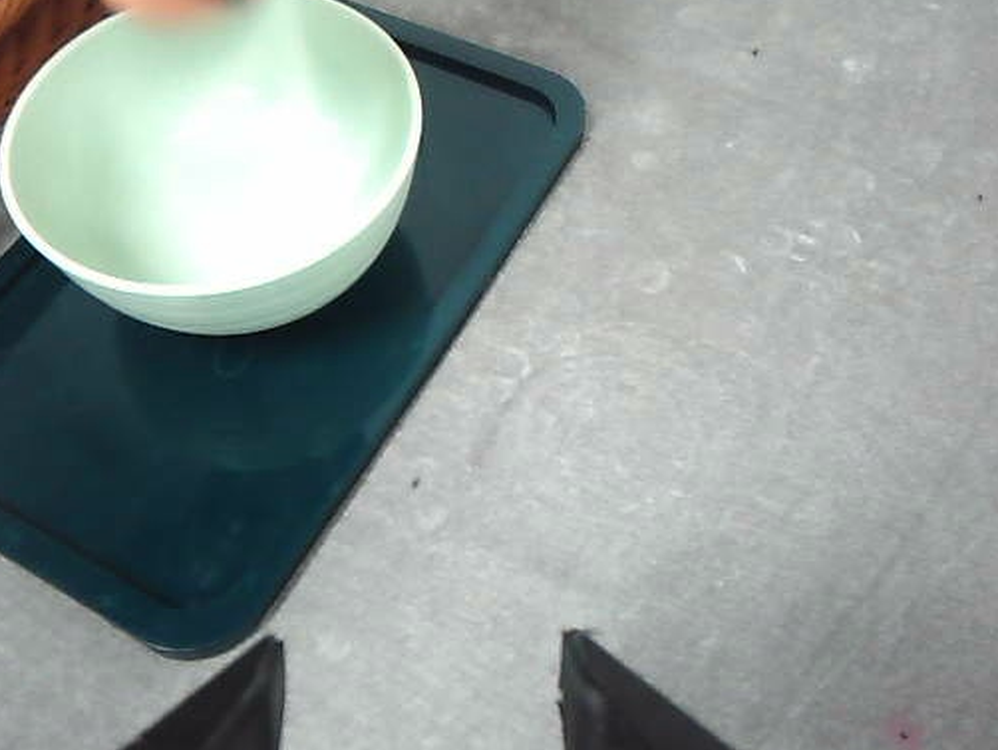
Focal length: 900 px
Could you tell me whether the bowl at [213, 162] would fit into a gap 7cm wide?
No.

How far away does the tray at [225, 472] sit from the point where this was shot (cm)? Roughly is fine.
30

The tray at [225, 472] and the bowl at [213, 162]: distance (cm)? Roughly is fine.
12

